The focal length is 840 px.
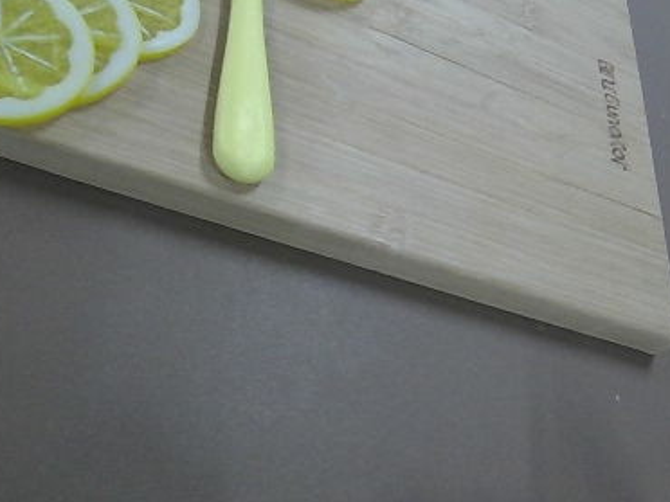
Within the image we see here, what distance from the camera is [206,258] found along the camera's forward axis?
289 millimetres

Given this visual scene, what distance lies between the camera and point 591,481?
315 millimetres

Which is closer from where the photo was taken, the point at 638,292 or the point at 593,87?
the point at 638,292

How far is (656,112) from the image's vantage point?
0.455 metres

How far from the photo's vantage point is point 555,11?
0.428 meters

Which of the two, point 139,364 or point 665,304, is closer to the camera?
point 139,364

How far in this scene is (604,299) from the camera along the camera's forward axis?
34.2 centimetres

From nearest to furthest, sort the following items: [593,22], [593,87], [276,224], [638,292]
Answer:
1. [276,224]
2. [638,292]
3. [593,87]
4. [593,22]

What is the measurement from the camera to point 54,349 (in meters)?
0.253

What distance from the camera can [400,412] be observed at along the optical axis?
293mm

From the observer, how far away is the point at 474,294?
12.83 inches

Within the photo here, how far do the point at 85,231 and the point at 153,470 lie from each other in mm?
80

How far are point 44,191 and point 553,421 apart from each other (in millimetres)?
203

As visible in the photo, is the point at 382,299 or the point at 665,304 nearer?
the point at 382,299

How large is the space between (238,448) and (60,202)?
0.322ft

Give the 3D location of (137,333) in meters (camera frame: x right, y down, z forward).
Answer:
(-0.062, 0.026, 0.266)

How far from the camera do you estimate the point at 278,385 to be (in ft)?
0.913

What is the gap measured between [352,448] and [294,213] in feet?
0.272

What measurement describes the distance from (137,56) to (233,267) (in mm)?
78

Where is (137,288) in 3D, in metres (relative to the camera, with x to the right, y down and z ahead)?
(-0.063, 0.012, 0.274)

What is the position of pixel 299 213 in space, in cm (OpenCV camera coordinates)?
(-1.2, -1.3, 29.5)

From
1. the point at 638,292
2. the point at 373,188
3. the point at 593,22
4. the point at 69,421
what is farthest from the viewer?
the point at 593,22
